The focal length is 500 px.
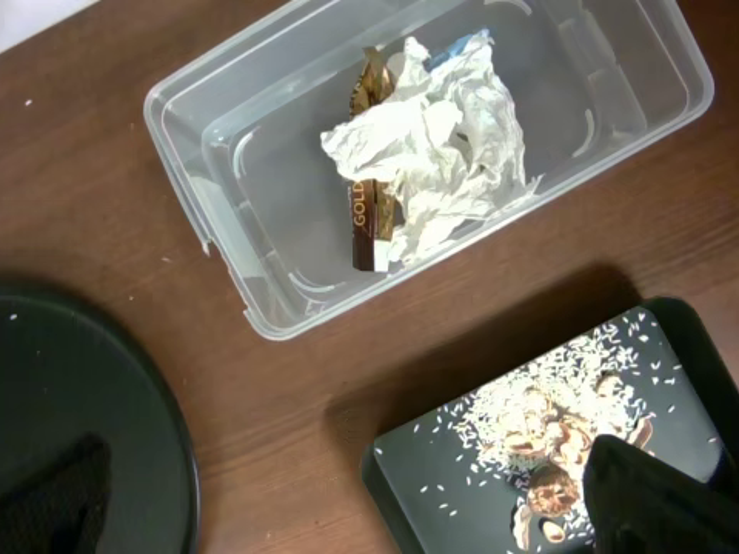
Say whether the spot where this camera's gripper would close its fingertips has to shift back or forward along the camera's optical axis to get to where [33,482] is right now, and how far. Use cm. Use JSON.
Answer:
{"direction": "back", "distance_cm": 2.4}

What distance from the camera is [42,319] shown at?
1.361ft

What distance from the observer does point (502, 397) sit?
40.2cm

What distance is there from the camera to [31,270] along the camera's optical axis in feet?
1.38

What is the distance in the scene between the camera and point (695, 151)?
405mm

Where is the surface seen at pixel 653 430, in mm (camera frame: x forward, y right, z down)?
(399, 221, 120)

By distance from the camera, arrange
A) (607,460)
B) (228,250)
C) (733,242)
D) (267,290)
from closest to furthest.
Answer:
(607,460)
(228,250)
(267,290)
(733,242)

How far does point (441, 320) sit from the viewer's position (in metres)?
0.41

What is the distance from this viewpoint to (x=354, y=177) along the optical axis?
14.55 inches

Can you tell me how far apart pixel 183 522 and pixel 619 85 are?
50.2 cm

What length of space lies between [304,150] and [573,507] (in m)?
0.36

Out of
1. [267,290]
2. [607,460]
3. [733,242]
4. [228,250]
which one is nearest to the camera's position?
[607,460]

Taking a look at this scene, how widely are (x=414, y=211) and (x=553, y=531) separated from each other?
0.27 meters

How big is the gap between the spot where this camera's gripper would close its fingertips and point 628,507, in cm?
4.9

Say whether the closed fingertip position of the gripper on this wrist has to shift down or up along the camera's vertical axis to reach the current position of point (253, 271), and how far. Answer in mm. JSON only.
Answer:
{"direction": "up", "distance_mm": 38}

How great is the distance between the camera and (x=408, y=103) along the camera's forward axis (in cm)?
36.8

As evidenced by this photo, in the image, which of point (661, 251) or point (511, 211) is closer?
point (511, 211)

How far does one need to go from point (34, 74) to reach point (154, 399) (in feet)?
1.00

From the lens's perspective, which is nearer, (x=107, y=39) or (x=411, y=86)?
(x=411, y=86)

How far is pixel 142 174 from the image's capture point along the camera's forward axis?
420mm

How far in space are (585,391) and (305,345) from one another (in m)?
0.23

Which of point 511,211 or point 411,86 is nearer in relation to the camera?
point 511,211

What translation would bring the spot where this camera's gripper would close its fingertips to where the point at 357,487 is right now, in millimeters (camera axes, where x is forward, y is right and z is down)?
(315, -5, 138)

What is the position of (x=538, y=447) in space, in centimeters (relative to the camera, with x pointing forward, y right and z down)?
(40.0, 13.3, 13.4)

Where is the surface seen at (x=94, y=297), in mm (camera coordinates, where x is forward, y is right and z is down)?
(419, -237, 18)

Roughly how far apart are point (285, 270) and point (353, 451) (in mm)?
159

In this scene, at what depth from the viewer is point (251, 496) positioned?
41.2 cm
